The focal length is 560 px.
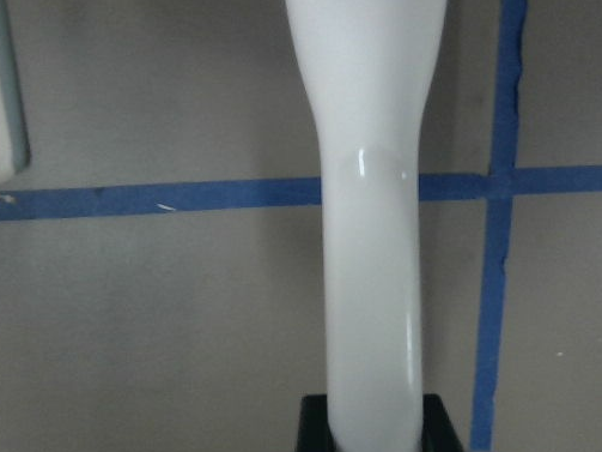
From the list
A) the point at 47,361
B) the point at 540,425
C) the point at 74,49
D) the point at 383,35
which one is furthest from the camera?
the point at 540,425

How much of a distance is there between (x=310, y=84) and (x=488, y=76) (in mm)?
88

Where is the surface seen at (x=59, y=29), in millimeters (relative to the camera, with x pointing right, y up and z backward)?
(-75, 61, -176)

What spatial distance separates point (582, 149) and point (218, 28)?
0.136 meters

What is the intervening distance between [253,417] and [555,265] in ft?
0.438

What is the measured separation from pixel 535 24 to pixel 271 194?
0.108m

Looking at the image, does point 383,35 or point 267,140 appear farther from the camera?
point 267,140

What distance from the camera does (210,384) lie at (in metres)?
0.215

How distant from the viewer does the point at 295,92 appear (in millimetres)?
187

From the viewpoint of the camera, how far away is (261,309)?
0.682ft

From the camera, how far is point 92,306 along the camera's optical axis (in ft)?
0.663

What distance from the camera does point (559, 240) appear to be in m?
0.210

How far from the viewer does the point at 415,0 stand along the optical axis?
12.1 cm

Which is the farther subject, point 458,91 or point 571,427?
point 571,427

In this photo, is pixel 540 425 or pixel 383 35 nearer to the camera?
pixel 383 35

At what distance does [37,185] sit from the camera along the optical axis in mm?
189

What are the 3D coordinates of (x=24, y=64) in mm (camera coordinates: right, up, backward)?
(-86, 50, -177)

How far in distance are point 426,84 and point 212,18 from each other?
3.24 inches

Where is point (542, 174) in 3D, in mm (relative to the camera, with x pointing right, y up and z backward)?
(90, 19, -202)

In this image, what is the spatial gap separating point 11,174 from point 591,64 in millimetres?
202

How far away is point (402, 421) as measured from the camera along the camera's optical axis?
128 millimetres

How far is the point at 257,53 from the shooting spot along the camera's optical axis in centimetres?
18.2

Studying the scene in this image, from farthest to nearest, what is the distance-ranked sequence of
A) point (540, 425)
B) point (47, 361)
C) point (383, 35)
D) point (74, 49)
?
point (540, 425), point (47, 361), point (74, 49), point (383, 35)
